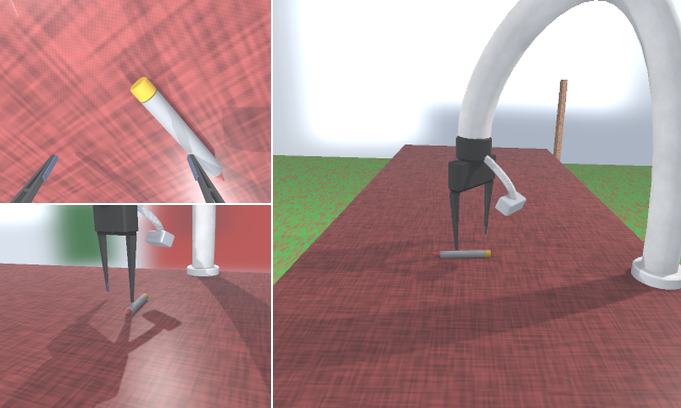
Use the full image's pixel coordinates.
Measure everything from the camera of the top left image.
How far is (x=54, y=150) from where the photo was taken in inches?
5.17

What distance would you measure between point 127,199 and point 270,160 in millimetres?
132

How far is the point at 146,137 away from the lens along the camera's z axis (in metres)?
0.126

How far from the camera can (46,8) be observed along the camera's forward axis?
0.294 feet

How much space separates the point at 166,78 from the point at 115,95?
37 millimetres

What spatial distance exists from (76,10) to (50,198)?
16.7 centimetres

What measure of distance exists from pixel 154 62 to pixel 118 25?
0.102ft

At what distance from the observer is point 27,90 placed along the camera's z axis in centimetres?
11.0

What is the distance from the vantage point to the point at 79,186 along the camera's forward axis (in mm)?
149

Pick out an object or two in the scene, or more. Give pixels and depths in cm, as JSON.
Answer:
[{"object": "marker", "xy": [175, 126], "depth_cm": 10.6}]

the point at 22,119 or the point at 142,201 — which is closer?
the point at 22,119

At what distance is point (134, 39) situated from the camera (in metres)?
0.096

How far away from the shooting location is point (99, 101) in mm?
113

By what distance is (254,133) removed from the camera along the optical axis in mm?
125

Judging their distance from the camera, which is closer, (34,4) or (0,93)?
(34,4)

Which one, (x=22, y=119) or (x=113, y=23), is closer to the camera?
(x=113, y=23)

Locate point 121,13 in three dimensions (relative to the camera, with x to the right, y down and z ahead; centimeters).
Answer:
(-0.8, -5.0, 9.1)

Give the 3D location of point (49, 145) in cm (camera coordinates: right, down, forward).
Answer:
(-6.9, 3.5, 12.9)
